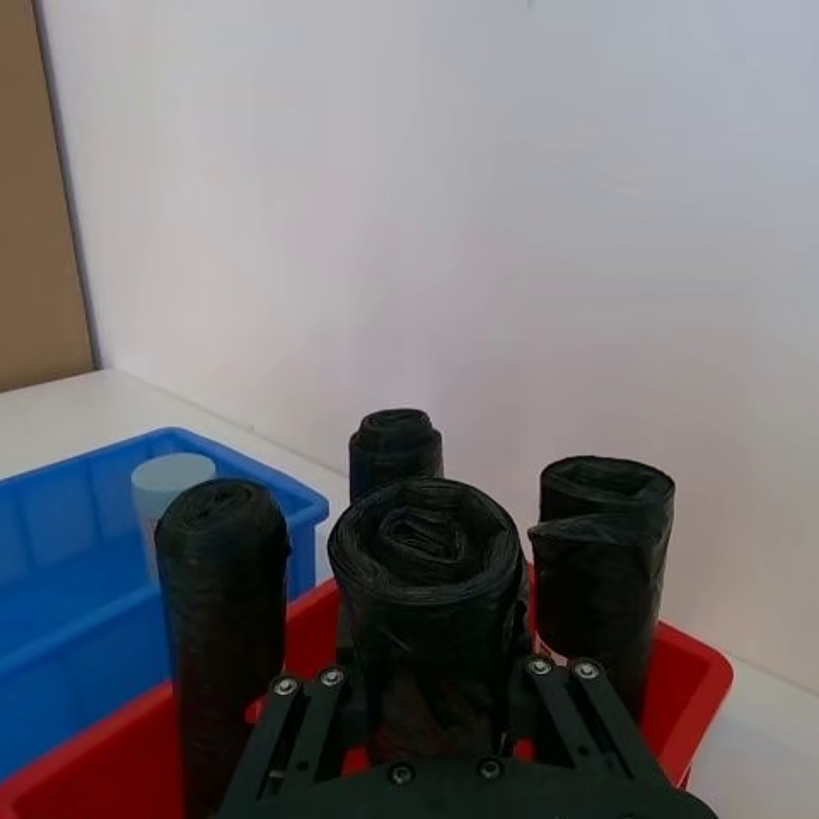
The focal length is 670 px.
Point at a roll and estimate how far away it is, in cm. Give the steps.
Pixel: (222, 538)
Endpoints: (171, 653), (283, 640)
Size in pixels = sqrt((283 - 171)^2 + (653 - 640)^2) = 113 px
True size ≈ 3.7 cm
Distance from the camera = focal length * true size / size in pixels = 670 * 3.7 / 113 = 21.9 cm
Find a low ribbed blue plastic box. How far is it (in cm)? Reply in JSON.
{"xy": [17, 618], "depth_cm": 40.4}
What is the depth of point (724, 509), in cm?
37.1
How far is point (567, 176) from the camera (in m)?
0.37
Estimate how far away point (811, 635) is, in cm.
36.1
